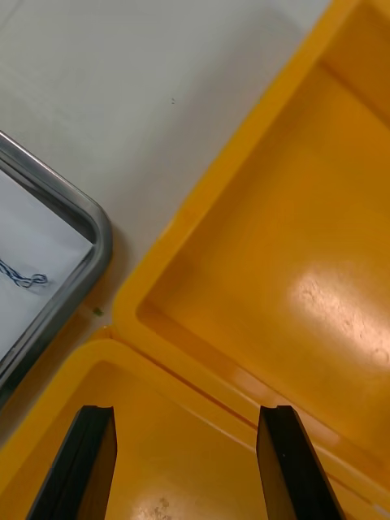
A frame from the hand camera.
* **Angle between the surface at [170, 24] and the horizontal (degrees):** 0
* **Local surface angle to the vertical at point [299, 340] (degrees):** 89
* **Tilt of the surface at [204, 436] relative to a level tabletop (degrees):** 0
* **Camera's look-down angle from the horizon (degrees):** 80
